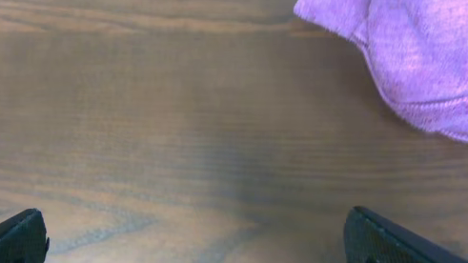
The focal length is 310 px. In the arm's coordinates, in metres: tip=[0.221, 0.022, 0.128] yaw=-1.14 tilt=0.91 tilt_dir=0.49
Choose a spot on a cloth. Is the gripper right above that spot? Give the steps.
Cloth: at (420, 24)
Going straight down, the gripper lands at: (205, 258)
Offset right in the picture ≈ 0.158 m
Offset up in the picture ≈ 0.149 m
Picture right, in the arm's axes = (cos(yaw), sin(yaw)) = (cos(-1.14), sin(-1.14)) = (0.418, -0.909)
Picture up, in the arm's axes = (-sin(yaw), cos(yaw)) = (0.909, 0.418)
Move = offset right * picture right + offset up * picture up = 0.158 * (0.418, -0.909) + 0.149 * (0.909, 0.418) = (0.201, -0.081) m
Target = tip + move = (0.221, 0.022) + (0.201, -0.081) = (0.422, -0.059) m
Distance to move = sqrt(0.201^2 + (-0.081)^2) = 0.217 m
Lined up (within 0.02 m)? 0.217 >= 0.02, so no
